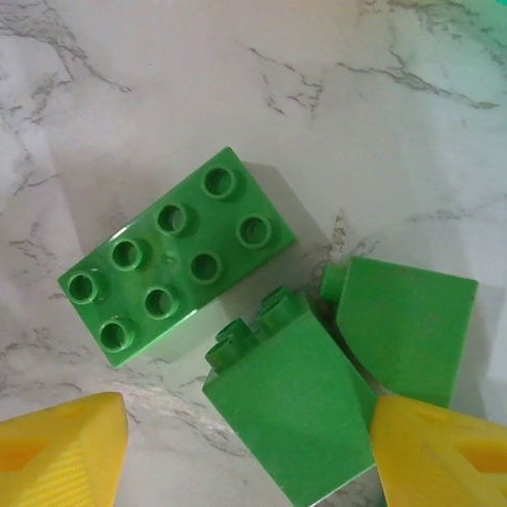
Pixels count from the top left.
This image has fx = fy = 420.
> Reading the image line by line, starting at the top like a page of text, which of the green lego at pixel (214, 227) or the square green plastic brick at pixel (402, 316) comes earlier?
the green lego
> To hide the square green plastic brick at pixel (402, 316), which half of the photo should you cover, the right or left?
right
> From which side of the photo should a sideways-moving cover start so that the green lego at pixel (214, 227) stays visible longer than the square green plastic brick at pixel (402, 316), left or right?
right
